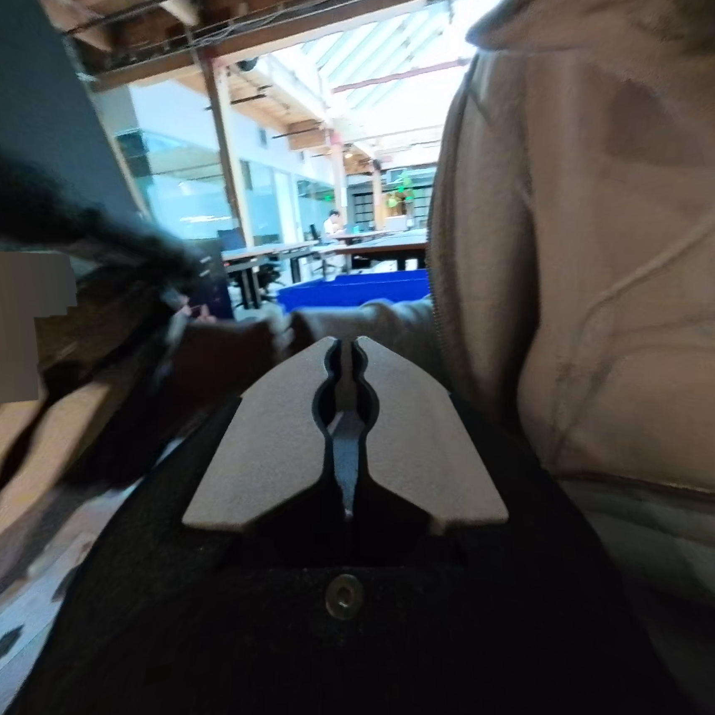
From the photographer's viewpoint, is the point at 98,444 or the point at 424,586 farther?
the point at 98,444

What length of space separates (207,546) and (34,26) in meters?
0.62

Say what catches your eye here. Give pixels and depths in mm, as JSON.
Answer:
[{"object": "bin", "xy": [357, 288], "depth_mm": 490}, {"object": "sleeve", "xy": [379, 322], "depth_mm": 264}]

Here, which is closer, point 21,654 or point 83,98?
point 21,654

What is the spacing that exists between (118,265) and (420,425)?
170 millimetres

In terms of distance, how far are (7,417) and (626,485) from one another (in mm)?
298

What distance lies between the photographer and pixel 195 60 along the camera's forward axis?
3.79m

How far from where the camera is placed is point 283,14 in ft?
11.09

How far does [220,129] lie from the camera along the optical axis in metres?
4.11

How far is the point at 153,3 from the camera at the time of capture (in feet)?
10.40

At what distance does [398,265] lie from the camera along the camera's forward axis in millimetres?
1997

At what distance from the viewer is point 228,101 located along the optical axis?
4103 millimetres

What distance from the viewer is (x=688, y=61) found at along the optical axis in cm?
14.2

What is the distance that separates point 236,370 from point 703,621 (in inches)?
9.96

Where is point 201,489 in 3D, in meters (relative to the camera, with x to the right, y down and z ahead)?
(-0.033, 0.028, 0.069)

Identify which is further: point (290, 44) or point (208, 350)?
point (290, 44)

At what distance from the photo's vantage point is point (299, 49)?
461.2cm

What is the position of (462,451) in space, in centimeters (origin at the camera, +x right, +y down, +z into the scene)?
(2.4, 2.2, 7.8)
